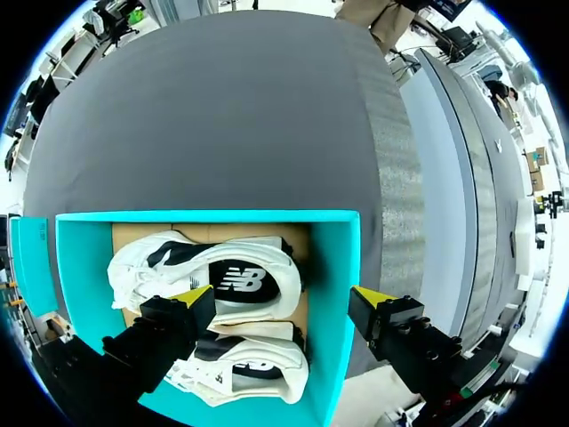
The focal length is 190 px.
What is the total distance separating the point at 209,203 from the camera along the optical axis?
0.263 meters

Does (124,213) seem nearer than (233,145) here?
Yes

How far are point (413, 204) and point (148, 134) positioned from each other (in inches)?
20.43

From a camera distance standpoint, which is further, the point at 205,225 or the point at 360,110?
the point at 360,110

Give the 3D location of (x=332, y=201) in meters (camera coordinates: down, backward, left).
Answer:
(-0.025, -0.280, -0.075)

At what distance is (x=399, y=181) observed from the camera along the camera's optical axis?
297mm

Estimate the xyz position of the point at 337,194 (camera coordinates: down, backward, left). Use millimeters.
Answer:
(-37, -282, -84)

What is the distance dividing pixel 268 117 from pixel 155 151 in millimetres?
205

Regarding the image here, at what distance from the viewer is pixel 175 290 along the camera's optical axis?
16.0 centimetres

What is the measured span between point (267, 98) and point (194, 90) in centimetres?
14.7

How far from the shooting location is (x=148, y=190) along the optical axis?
0.254m

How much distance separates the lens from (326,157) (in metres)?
0.283

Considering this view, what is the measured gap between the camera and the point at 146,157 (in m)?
0.255

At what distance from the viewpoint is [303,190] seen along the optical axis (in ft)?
0.909

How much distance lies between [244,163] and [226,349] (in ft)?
0.847

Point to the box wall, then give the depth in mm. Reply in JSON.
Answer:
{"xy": [333, 294], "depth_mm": 164}

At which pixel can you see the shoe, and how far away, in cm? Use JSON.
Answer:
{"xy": [222, 275], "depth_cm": 21.0}

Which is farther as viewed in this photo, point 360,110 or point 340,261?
point 360,110

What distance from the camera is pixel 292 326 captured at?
248mm
